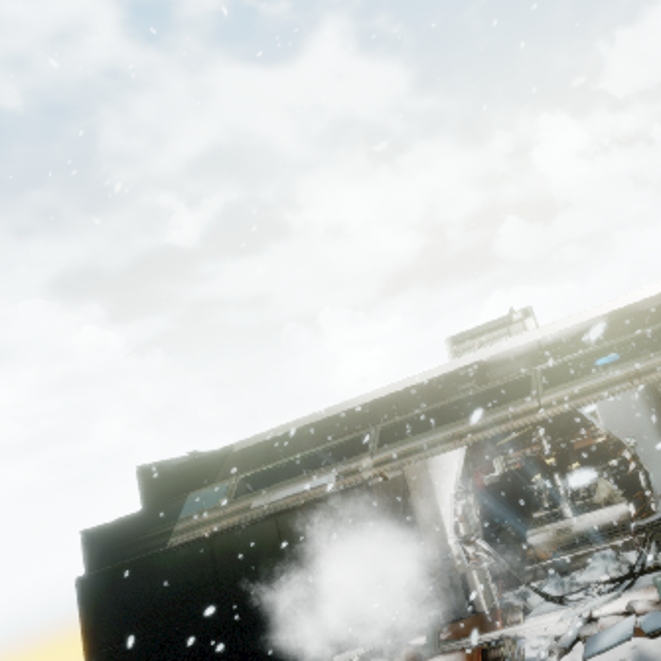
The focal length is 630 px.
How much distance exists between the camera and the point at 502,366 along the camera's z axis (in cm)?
1384

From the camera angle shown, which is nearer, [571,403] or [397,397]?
[571,403]

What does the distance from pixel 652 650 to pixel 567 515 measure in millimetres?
9052

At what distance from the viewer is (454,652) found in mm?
10312

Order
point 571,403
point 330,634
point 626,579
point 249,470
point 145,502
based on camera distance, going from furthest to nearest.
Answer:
1. point 145,502
2. point 249,470
3. point 330,634
4. point 571,403
5. point 626,579

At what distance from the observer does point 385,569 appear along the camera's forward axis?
12429 mm

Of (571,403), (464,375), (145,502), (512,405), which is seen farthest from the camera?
(145,502)

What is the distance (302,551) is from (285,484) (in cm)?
151

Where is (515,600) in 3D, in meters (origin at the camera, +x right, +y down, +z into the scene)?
(3.13, 4.34, 10.90)

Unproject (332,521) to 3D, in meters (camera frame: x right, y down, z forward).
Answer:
(0.19, 3.49, 12.98)

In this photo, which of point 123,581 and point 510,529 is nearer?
point 123,581

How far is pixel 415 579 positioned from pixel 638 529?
6144 millimetres

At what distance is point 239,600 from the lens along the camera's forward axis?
1393 centimetres

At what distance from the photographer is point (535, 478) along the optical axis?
17.6 meters

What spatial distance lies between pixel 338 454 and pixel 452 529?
30.7 feet

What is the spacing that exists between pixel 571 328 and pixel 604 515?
5.87 m

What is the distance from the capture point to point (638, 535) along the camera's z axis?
46.9 feet

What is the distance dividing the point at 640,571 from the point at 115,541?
457 inches

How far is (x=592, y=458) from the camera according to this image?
724 inches

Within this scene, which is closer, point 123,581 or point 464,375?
point 464,375

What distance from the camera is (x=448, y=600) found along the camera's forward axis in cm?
1154

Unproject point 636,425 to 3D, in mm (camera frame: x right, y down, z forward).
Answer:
(4950, 1536, 9872)

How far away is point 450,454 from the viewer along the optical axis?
36.9 ft
